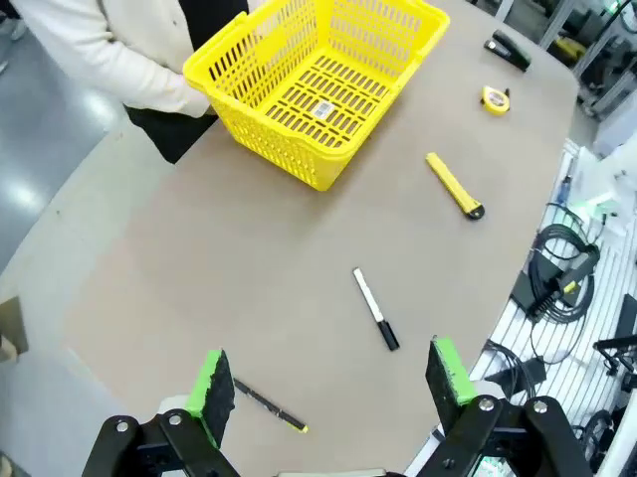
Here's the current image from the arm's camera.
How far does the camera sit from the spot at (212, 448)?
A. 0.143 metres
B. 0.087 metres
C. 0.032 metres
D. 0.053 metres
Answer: B.
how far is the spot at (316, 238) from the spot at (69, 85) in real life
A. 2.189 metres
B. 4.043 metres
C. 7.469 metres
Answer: A.
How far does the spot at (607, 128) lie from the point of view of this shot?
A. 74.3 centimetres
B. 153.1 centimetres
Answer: B.
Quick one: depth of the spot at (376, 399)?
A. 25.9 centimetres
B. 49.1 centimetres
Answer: B.
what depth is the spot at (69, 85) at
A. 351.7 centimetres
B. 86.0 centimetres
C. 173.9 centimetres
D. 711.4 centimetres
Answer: C.
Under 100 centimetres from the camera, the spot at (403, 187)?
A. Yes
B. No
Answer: A.
